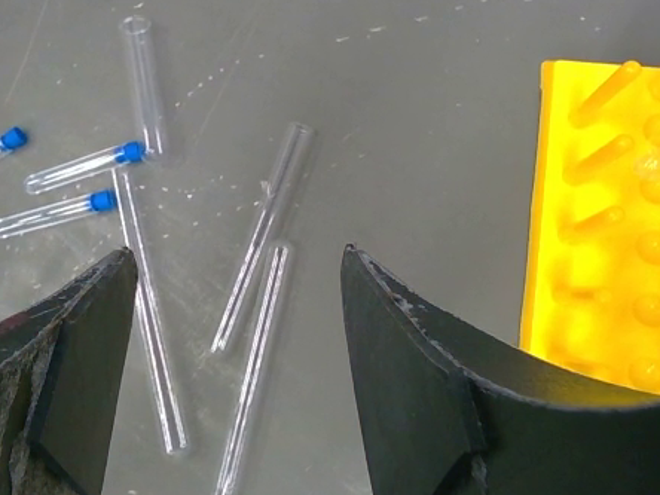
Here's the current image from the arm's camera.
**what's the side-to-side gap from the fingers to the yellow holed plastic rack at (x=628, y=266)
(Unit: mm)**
Right 197 mm

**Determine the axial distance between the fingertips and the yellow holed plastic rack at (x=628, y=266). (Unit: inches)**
About 3.1 in

